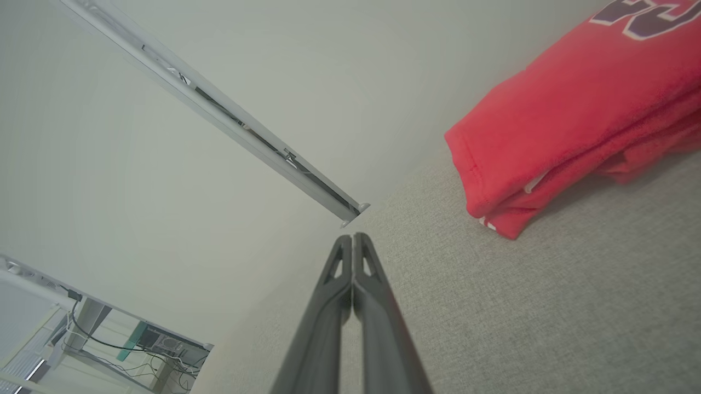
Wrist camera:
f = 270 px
Question: Next: point [506, 320] or point [97, 86], which is closer to the camera?
Answer: point [506, 320]

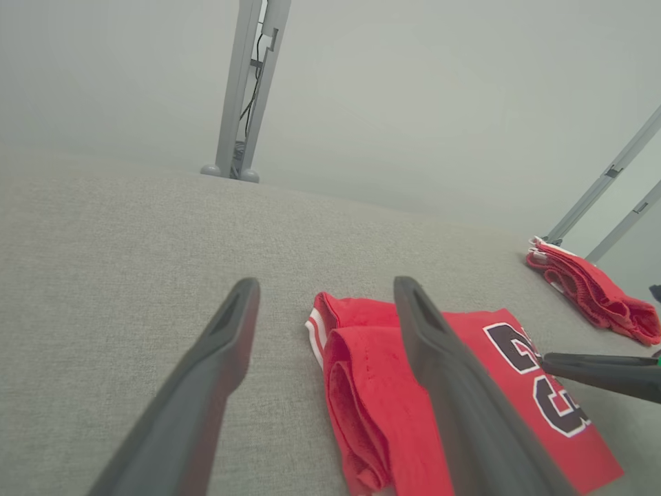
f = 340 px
Question: Next: point [1, 255] or point [546, 209], which is closer to the camera?
Answer: point [1, 255]

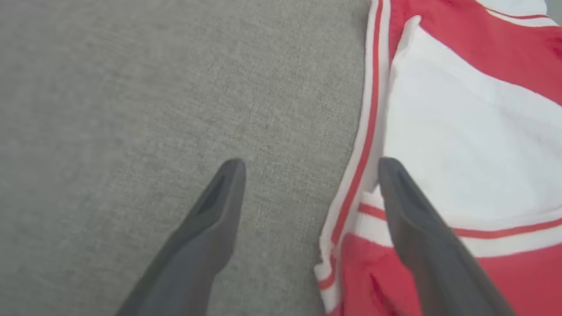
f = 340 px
Question: Next: point [495, 125] or point [274, 197], which is closer to the camera?
Answer: point [274, 197]

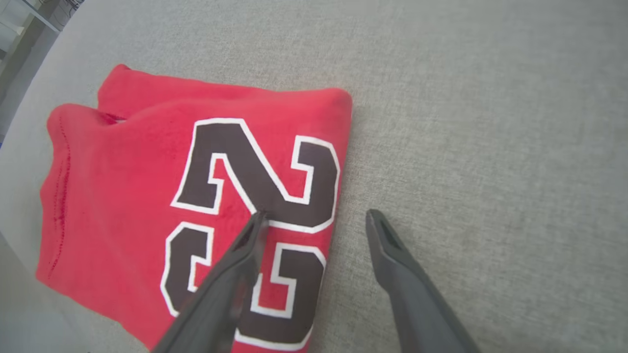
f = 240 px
Question: Next: point [265, 81] or point [524, 66], which is closer to the camera?
Answer: point [524, 66]

